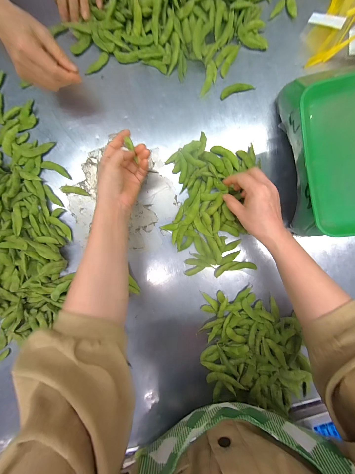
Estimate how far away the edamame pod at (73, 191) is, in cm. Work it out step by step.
Opposite edges: (60, 189), (88, 193)
Actual span ≈ 5.7 cm
Apparent span = √((88 - 60)² + (193 - 189)²) = 28 px
Focal length ≈ 190 px
Distance from the camera = focal length × actual span / apparent span = 190 × 5.7 / 28 = 38.7 cm
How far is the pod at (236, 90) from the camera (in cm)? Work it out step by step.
Opposite edges: (220, 97), (253, 86)
Actual span ≈ 6.9 cm
Apparent span = √((253 - 220)² + (97 - 86)²) = 35 px
Distance from the camera = focal length × actual span / apparent span = 190 × 6.9 / 35 = 37.5 cm
